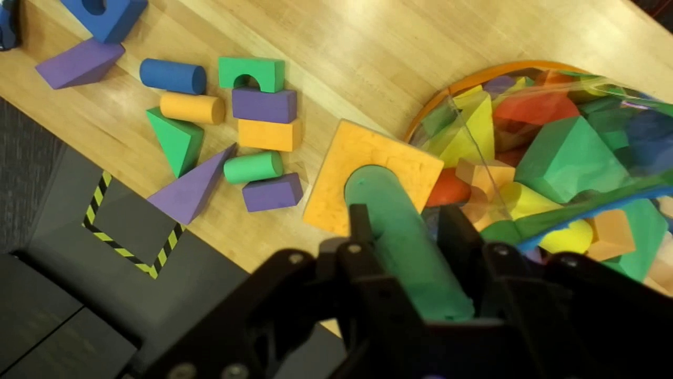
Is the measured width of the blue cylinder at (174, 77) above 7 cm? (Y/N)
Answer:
N
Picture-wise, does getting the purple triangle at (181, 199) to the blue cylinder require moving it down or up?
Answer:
up
